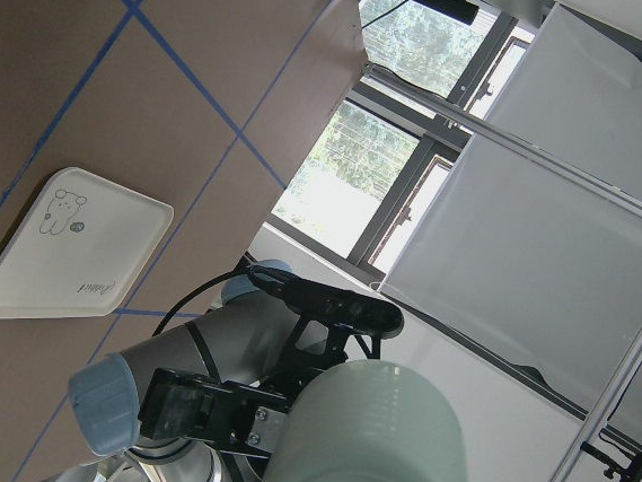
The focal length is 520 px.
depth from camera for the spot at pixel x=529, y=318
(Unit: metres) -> 2.491m
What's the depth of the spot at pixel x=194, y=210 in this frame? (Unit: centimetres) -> 100.7cm
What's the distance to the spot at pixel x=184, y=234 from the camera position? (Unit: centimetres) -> 102.2cm
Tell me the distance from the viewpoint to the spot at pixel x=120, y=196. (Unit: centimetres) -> 77.6cm
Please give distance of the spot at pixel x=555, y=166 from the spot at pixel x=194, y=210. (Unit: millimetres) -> 876mm
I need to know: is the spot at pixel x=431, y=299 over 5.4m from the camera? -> nope
